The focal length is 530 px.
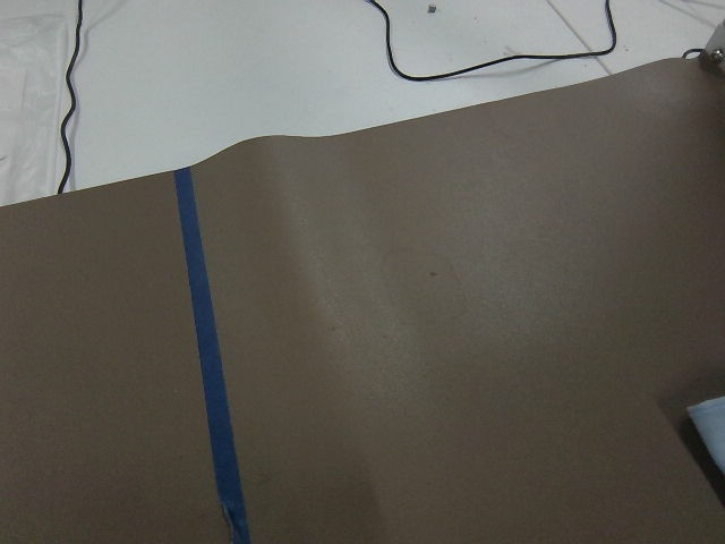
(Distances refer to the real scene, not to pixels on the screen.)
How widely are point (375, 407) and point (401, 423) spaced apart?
14 mm

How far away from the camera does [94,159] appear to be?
0.475 m

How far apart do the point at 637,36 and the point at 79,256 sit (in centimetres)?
58.4

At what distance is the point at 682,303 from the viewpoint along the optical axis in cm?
27.1

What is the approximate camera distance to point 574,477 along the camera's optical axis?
22.6 centimetres

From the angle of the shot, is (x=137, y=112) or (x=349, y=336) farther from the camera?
(x=137, y=112)

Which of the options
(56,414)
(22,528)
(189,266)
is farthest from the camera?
(189,266)

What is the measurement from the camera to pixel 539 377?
25.0 cm

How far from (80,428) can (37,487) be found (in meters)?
0.028

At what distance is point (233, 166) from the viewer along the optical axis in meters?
0.324

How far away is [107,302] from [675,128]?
0.358 meters

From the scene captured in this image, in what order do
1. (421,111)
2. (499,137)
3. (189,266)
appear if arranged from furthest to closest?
(421,111), (499,137), (189,266)

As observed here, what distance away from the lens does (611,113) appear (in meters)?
0.347

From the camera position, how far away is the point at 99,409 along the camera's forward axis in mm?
244

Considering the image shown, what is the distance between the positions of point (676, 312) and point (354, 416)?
0.566ft

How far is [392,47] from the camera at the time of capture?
0.560 meters

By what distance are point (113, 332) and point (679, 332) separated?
283mm

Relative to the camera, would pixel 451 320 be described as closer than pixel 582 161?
Yes

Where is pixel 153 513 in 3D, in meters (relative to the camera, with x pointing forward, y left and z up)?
(0.220, 0.088, -0.100)

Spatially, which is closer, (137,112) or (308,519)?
(308,519)

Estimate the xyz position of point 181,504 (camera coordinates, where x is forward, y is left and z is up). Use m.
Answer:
(0.222, 0.076, -0.097)

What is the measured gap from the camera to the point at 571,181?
12.43 inches

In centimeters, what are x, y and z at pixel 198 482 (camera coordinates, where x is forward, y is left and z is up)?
(22.6, 7.1, -8.9)
